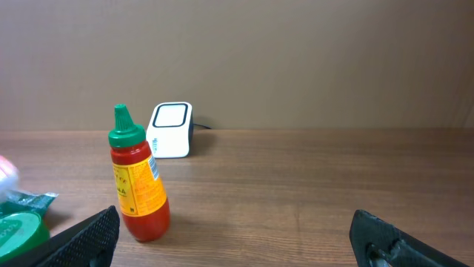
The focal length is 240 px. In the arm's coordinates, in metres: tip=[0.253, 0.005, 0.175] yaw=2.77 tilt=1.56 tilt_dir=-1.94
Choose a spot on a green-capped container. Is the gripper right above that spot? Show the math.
Green-capped container: at (24, 230)
Where the gripper would land: below the image
Offset right in the image ≈ -0.214 m
Offset up in the image ≈ 0.101 m
Image right, in the arm's axes = (cos(yaw), sin(yaw)) = (cos(2.77), sin(2.77)) = (-0.932, 0.363)
Image up, in the arm's axes = (-sin(yaw), cos(yaw)) = (-0.363, -0.932)
Move = offset right × image right + offset up × image up = -0.214 × (-0.932, 0.363) + 0.101 × (-0.363, -0.932) = (0.163, -0.172) m
New position = tip + move = (0.253, 0.005) + (0.163, -0.172) = (0.416, -0.167) m
Length of the move = √(0.163² + (-0.172)²) = 0.237 m
Lined up (within 0.02 m)? 0.237 ≥ 0.02, so no
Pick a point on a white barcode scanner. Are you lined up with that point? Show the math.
White barcode scanner: at (170, 126)
Where the gripper would land: below the image
Offset right in the image ≈ -0.145 m
Offset up in the image ≈ 0.400 m
Image right, in the arm's axes = (cos(yaw), sin(yaw)) = (cos(2.77), sin(2.77)) = (-0.932, 0.363)
Image up, in the arm's axes = (-sin(yaw), cos(yaw)) = (-0.363, -0.932)
Move = offset right × image right + offset up × image up = -0.145 × (-0.932, 0.363) + 0.400 × (-0.363, -0.932) = (-0.010, -0.425) m
New position = tip + move = (0.253, 0.005) + (-0.010, -0.425) = (0.243, -0.420) m
Length of the move = √((-0.010)² + (-0.425)²) = 0.425 m
Lined up (within 0.02 m)? 0.425 ≥ 0.02, so no
